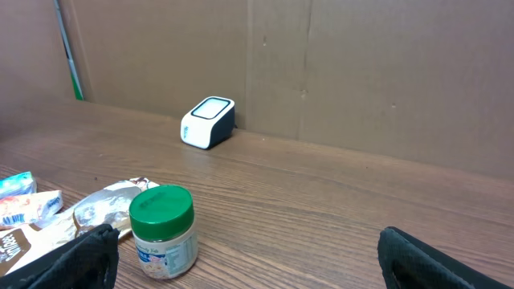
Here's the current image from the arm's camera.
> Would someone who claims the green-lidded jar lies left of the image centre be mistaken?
no
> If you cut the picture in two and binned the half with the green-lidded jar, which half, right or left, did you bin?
left
